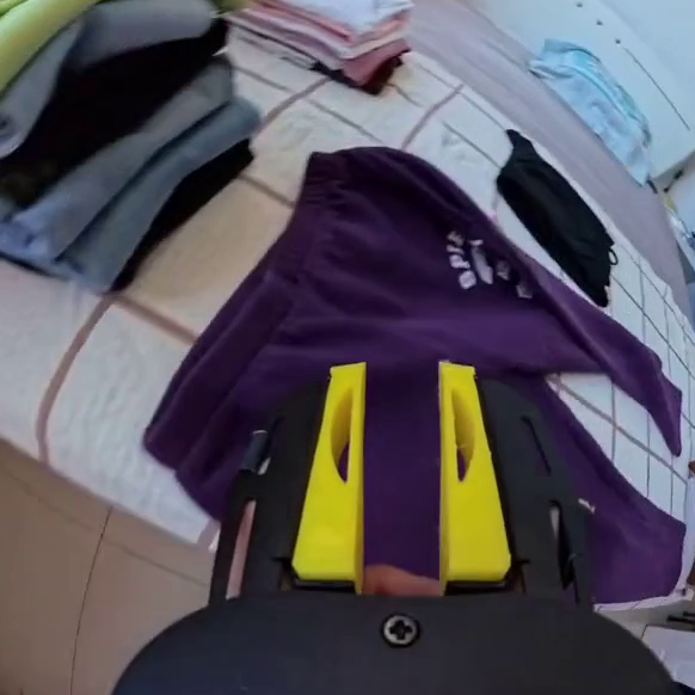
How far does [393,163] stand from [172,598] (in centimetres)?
94.2

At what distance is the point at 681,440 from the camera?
0.537m

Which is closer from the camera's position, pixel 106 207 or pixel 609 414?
pixel 106 207

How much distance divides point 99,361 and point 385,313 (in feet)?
0.844

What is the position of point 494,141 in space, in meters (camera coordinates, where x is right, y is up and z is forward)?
(0.293, 0.436, 0.583)

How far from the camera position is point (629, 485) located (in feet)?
1.290

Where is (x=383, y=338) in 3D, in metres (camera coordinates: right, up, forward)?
(0.031, 0.008, 0.289)

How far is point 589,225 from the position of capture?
1.883 feet

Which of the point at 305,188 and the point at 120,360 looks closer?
the point at 120,360

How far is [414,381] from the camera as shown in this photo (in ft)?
0.961

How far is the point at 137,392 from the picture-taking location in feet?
0.783

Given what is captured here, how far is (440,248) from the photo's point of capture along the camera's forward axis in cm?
37.4

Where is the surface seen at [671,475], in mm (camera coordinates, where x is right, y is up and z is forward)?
(758, -292, 511)

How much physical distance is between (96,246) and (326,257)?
0.191 metres

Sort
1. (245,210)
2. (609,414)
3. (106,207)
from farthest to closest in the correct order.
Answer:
(609,414) → (245,210) → (106,207)

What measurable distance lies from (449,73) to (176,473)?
3.049 ft

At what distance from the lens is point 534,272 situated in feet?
1.254

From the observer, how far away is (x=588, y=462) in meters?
0.379

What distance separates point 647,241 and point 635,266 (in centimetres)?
33.6

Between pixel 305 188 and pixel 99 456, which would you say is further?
pixel 305 188

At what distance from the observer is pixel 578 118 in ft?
3.356

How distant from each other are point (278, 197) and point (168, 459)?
276 millimetres

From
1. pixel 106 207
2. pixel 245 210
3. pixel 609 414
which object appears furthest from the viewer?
pixel 609 414
